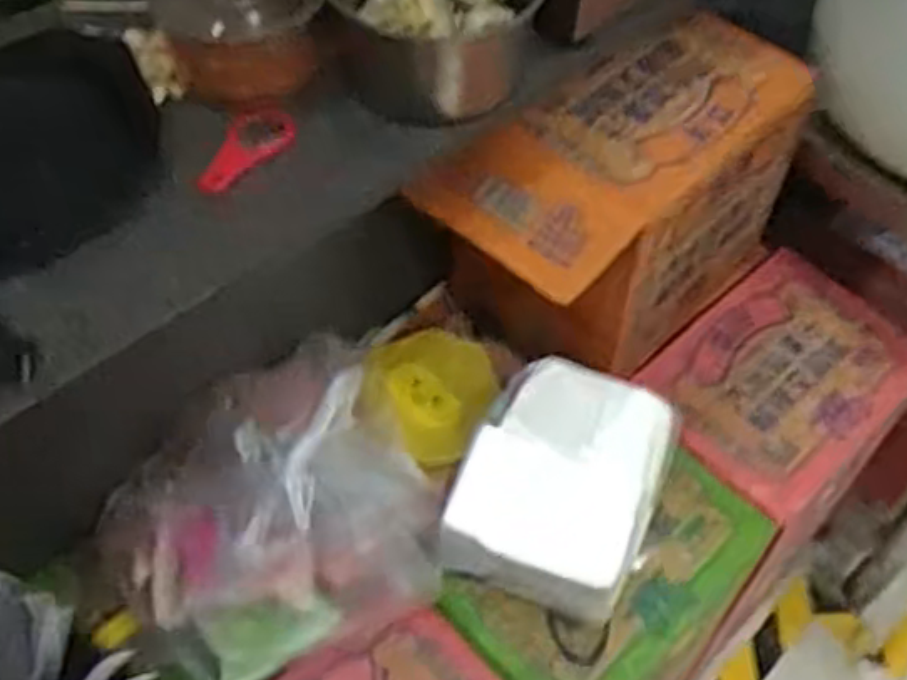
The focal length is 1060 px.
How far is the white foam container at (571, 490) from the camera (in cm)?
91.0
